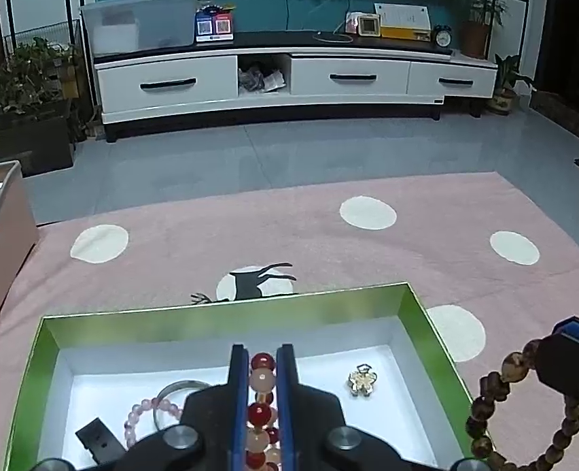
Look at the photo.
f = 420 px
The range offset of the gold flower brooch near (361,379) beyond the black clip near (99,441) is 0.10 m.
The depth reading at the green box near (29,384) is 0.22 m.
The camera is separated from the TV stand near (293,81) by 1.79 m.
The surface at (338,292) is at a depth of 0.30 m.
